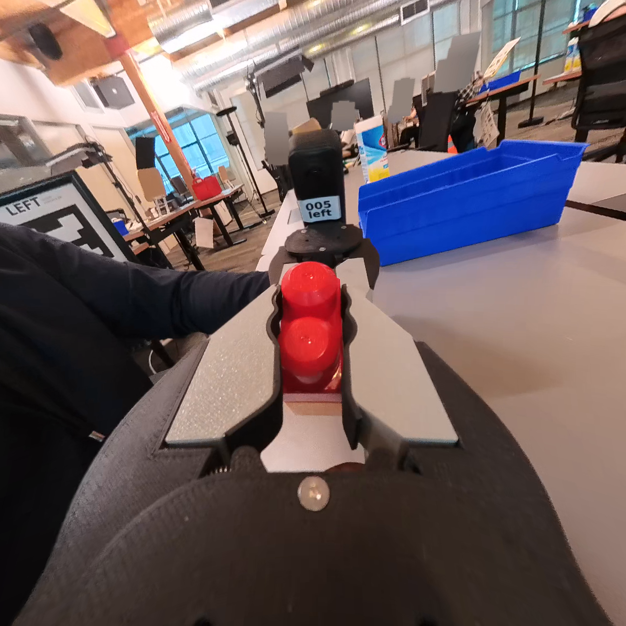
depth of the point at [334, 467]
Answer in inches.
The depth is 8.1 inches.

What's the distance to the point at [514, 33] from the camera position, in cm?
The point at [514, 33] sits about 498.3 centimetres away.

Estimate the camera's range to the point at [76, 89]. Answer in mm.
Close to 4143 millimetres.

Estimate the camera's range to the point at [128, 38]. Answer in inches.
Approximately 139.9 inches.

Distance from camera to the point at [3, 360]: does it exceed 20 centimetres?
yes

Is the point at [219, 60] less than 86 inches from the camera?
no

